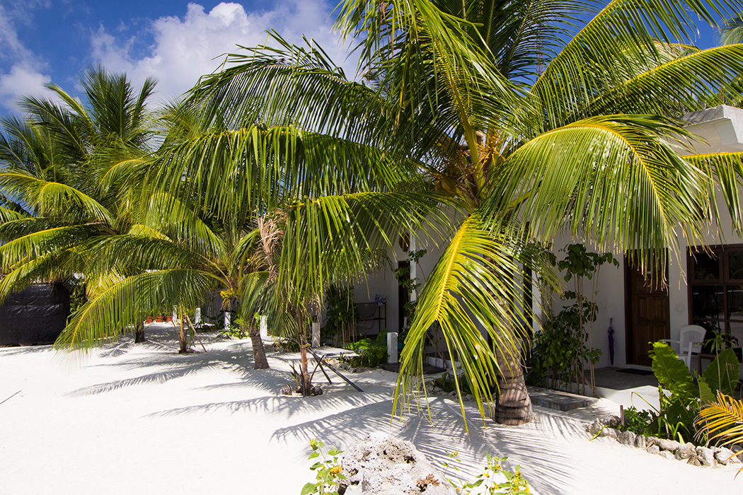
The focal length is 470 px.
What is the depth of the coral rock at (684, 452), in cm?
425.8
